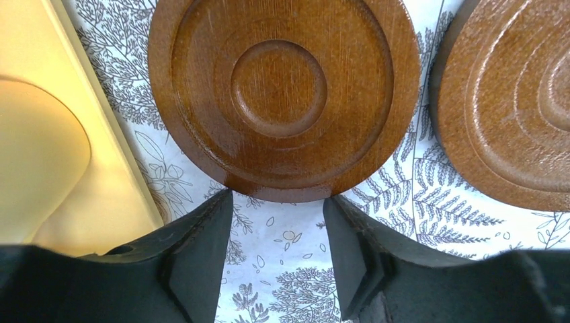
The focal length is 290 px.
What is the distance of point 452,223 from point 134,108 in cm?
17.2

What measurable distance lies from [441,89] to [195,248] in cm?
10.1

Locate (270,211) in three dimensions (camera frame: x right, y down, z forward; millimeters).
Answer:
(-9, 27, 164)

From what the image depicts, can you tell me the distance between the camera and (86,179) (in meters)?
0.17

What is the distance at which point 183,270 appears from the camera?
0.251ft

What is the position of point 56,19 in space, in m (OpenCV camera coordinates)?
(-0.094, -0.059, 0.117)

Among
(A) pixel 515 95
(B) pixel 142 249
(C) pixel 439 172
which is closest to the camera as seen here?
(B) pixel 142 249

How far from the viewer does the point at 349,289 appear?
10.5cm

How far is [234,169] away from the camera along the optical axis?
0.435 feet

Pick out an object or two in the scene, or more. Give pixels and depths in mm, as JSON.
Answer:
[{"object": "coaster", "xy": [279, 94], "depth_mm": 120}]

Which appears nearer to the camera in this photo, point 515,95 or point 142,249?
point 142,249

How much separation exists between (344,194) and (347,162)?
29mm

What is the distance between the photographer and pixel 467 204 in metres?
0.14

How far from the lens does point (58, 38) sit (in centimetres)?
12.8

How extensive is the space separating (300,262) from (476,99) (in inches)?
5.08

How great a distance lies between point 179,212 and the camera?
0.578ft

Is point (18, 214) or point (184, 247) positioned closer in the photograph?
point (184, 247)

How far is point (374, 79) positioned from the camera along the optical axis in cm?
10.9
